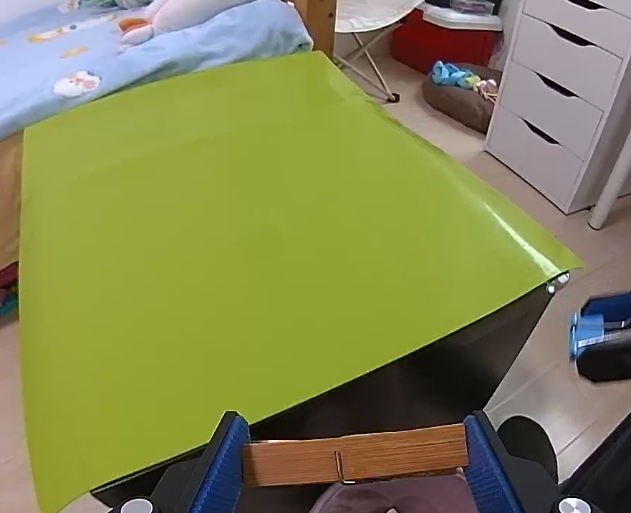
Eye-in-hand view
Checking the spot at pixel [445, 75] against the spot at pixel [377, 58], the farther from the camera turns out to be the spot at pixel [377, 58].
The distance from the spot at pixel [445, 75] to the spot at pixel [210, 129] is 121 cm.
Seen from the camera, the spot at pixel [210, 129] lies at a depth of 50 cm.
